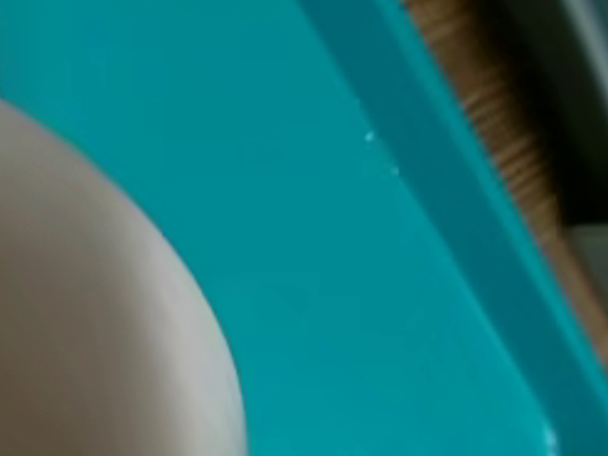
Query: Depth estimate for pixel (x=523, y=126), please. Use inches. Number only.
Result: 9.3
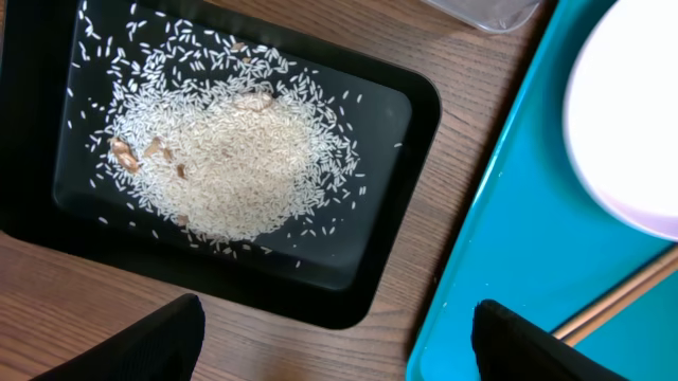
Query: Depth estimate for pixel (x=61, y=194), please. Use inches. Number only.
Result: 10.5
